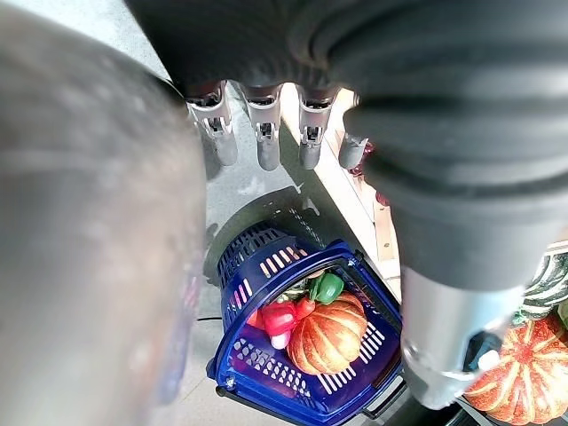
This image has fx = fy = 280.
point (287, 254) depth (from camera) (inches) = 21.5
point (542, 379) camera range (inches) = 18.1
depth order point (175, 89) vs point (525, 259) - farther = point (175, 89)
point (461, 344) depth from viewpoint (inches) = 2.5
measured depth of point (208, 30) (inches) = 2.4
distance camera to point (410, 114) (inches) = 1.8
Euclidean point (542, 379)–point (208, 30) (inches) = 26.1
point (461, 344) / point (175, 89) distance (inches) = 4.7
